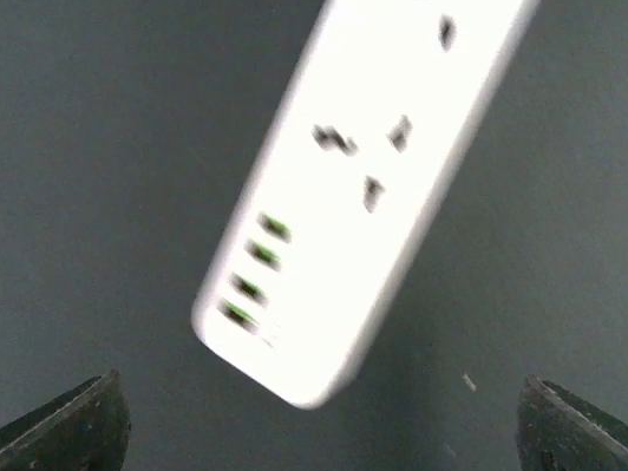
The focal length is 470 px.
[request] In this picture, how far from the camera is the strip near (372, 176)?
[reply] about 13.5 cm
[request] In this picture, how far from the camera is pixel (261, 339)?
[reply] about 14.6 cm
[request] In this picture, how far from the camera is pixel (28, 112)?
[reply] about 22.9 cm
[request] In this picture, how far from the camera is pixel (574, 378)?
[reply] about 14.0 cm
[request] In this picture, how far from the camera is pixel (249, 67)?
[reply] about 18.4 cm
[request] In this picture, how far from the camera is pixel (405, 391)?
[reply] about 15.9 cm
